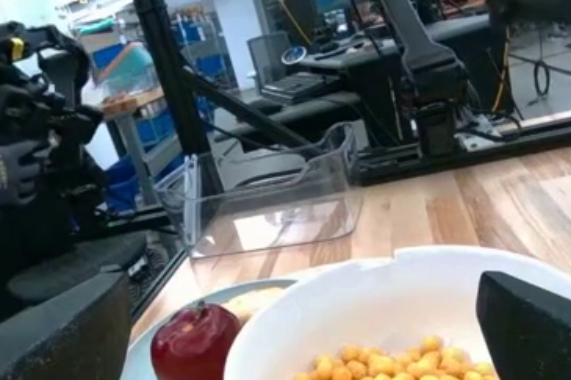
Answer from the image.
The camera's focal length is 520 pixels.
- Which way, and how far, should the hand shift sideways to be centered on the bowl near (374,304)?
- Right by 2.6 inches
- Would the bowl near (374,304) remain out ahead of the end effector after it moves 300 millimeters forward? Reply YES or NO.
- NO
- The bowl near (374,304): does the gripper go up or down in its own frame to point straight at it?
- Down
